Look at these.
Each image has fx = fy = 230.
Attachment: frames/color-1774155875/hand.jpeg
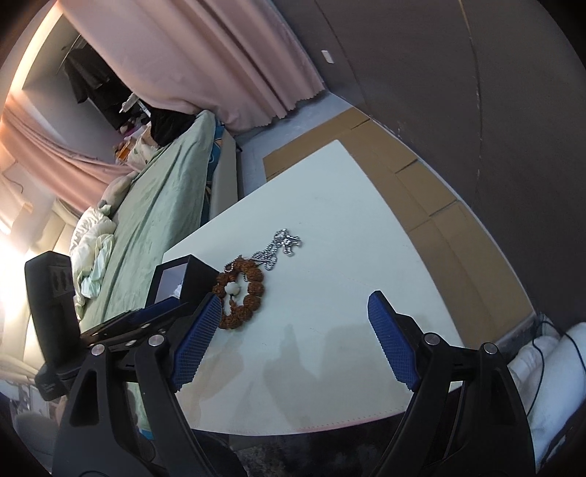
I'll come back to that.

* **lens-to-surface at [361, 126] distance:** 108.6 centimeters
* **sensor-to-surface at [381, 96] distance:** 78.2 centimeters
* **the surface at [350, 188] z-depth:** 27.9 centimeters
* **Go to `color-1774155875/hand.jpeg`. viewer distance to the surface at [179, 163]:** 86.8 centimeters
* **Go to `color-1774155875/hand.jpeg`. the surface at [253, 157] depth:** 151.3 centimeters
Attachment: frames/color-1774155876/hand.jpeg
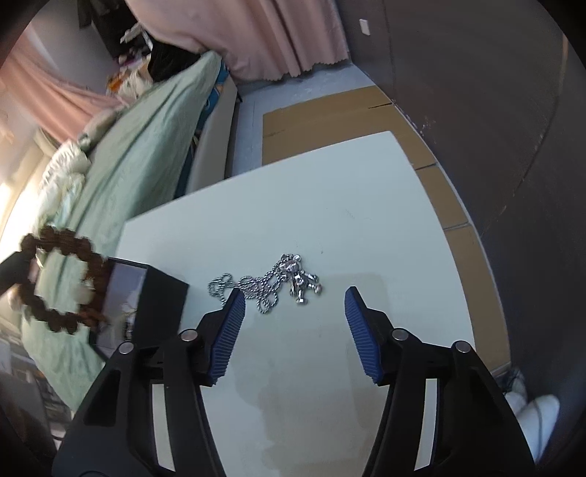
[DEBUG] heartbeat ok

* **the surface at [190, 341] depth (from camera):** 7.1 centimeters
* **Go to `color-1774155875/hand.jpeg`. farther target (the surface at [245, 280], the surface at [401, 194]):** the surface at [401, 194]
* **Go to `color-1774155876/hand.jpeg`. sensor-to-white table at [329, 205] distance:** 20.8 centimeters
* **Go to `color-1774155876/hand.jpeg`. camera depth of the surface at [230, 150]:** 105.2 centimeters
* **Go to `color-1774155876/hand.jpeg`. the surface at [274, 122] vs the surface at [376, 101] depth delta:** 16.3 centimeters
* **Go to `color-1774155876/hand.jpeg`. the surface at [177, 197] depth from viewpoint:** 54.0 centimeters
